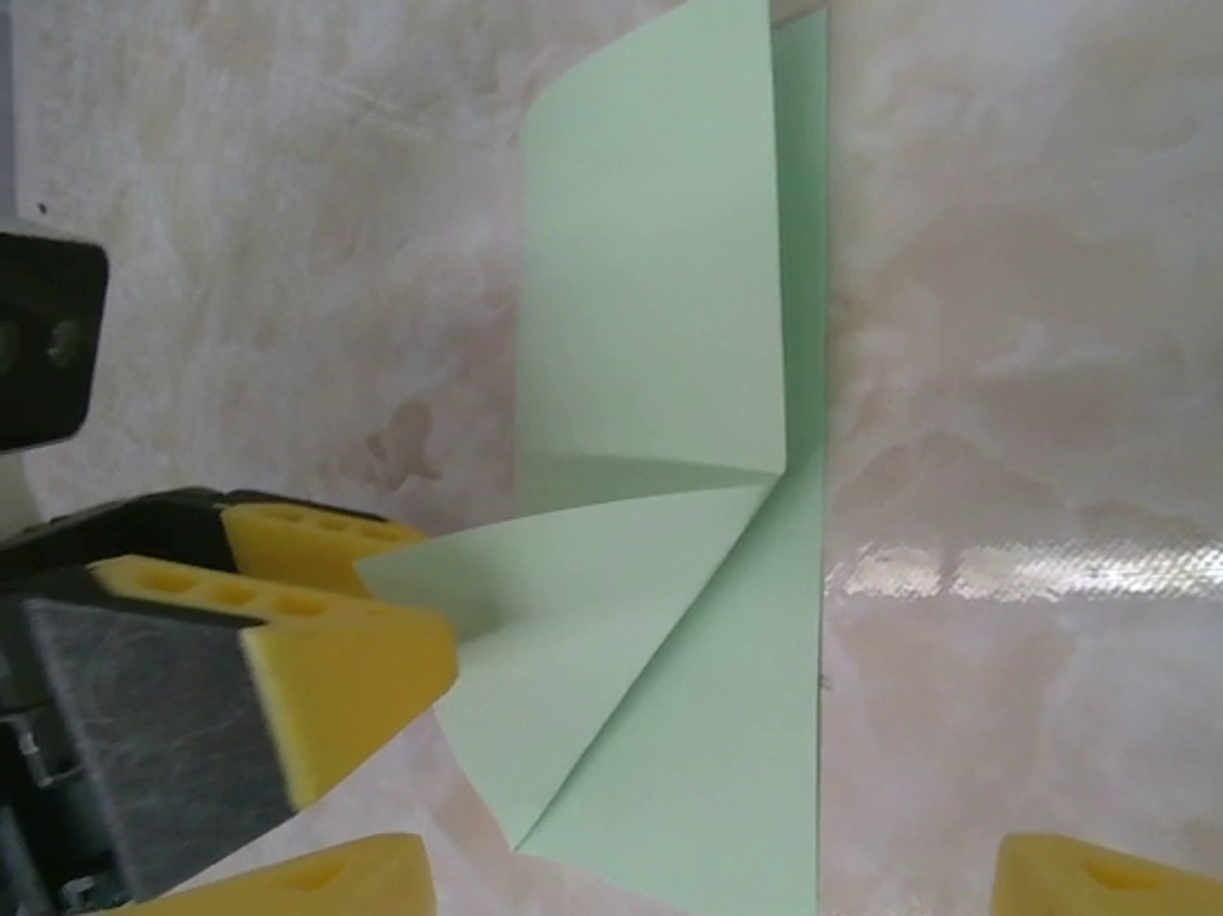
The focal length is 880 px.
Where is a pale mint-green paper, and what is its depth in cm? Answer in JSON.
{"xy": [631, 703], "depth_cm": 21.0}
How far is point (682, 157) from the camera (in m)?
0.200
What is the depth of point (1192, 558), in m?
0.132
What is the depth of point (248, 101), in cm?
35.1
